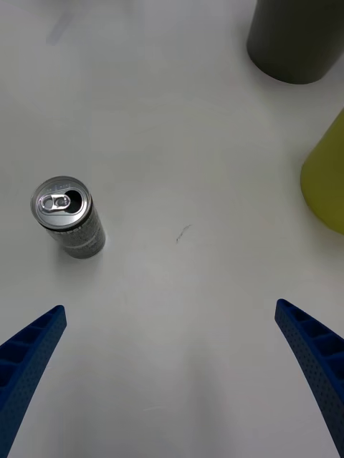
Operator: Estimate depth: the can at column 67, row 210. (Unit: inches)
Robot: The can at column 67, row 210 sits about 9.7 in away.
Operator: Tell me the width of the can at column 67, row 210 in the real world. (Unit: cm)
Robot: 5.1 cm
